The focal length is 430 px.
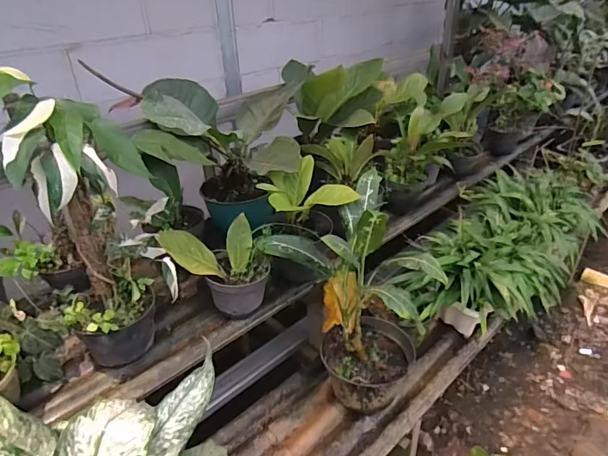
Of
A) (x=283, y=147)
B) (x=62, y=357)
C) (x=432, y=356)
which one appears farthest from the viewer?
(x=432, y=356)

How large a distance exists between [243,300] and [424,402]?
0.60 metres

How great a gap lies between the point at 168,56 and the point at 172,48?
0.124 feet

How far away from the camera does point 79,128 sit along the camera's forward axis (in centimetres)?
79.6

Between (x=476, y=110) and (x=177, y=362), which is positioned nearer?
(x=177, y=362)

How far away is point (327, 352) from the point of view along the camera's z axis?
3.989ft

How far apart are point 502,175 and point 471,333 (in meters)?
0.68

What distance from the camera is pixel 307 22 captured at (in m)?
2.20

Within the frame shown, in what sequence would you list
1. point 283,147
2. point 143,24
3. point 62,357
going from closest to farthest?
point 62,357
point 283,147
point 143,24

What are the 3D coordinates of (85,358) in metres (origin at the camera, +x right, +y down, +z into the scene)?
(-0.508, 0.304, 1.019)

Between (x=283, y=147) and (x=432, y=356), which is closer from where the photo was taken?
(x=283, y=147)

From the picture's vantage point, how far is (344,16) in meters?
2.37

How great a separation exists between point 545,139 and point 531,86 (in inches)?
12.65

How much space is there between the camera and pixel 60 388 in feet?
3.17

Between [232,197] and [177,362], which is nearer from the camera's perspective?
[177,362]

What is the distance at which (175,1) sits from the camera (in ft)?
5.51

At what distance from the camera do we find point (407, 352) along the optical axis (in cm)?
119.7

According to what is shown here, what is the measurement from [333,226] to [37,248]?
73.1 centimetres

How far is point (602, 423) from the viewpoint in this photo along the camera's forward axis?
64.62 inches

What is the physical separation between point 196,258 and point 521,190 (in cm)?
126.8

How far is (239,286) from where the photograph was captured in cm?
105.7

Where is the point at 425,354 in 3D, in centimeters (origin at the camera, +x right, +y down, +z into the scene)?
(39.6, 41.3, 140.3)

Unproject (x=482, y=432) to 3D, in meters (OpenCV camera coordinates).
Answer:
(0.695, 0.794, 1.668)
